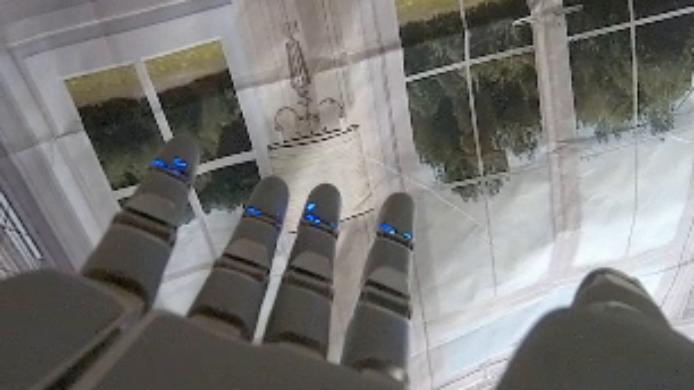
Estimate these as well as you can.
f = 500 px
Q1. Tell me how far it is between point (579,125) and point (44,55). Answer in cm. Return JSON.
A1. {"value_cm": 58.9}

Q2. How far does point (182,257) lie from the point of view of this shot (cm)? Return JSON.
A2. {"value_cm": 63.7}

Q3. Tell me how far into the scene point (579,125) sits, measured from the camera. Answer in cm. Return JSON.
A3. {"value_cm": 60.6}

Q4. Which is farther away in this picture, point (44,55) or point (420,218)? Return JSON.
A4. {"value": "point (420,218)"}

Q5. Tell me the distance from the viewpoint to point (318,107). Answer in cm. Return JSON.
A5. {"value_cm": 57.9}

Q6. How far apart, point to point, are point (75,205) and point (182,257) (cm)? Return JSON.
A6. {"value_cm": 13.1}

